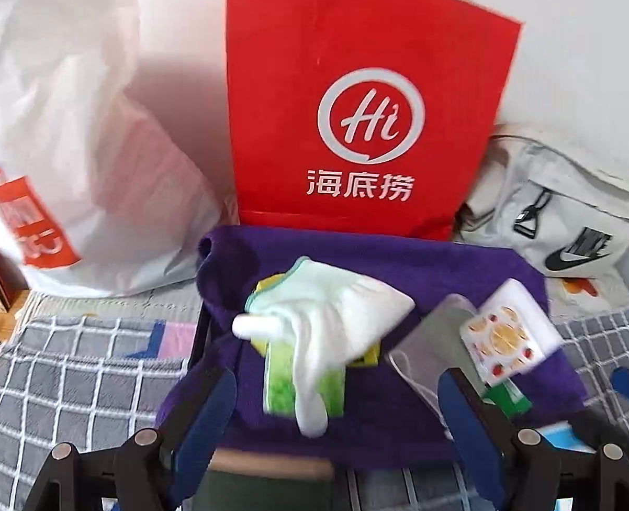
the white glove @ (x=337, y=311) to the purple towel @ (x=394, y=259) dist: 13.7cm.
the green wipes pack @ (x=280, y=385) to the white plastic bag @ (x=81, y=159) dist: 19.8cm.
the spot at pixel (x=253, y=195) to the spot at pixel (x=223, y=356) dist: 14.7cm.
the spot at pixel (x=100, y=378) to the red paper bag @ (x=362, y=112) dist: 31.3cm.
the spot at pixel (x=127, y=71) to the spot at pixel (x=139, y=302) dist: 21.0cm.
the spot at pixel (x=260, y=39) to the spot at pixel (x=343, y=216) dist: 18.2cm.
